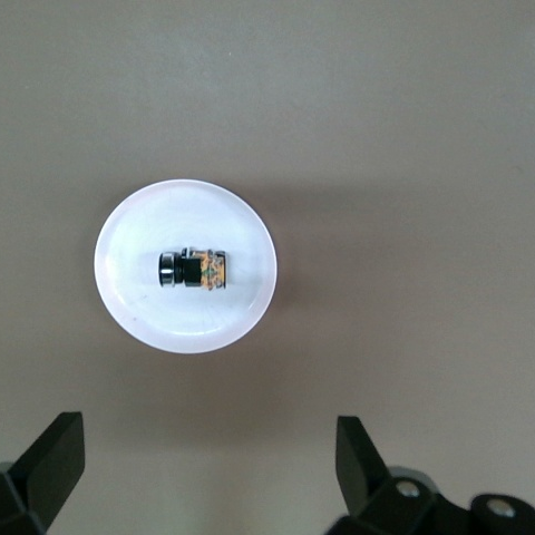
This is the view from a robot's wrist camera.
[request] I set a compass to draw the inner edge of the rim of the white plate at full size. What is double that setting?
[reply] 6.9 inches.
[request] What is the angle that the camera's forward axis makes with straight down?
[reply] 17°.
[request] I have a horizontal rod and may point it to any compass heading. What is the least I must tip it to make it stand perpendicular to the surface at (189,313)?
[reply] 90°.
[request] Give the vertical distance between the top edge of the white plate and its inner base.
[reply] 0.7 inches.
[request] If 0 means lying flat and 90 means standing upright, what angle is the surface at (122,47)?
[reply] 0°.
